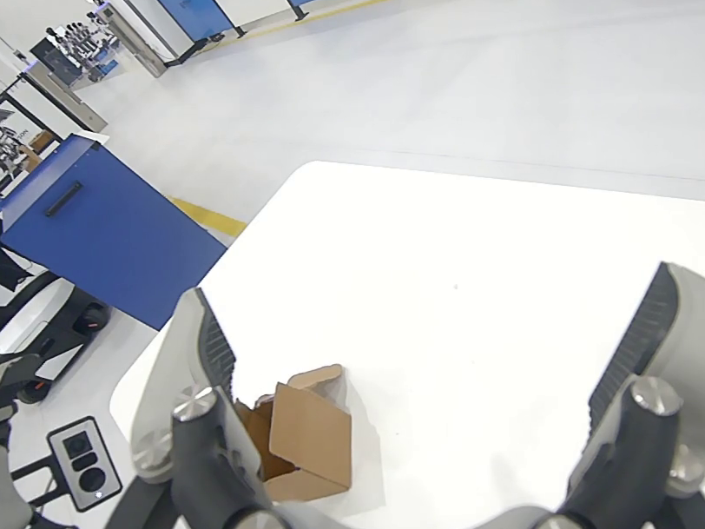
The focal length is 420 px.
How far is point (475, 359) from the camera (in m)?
0.459
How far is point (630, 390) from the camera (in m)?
0.074
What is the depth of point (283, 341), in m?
0.600
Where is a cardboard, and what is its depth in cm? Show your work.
Pixel: (298, 432)
Opposite edges: (288, 382), (317, 497)
Apparent span = sqrt((317 - 288)^2 + (497 - 382)^2) = 119 px
True span ≈ 11.9 cm
Depth = focal length * true span / apparent span = 420 * 11.9 / 119 = 42.0 cm
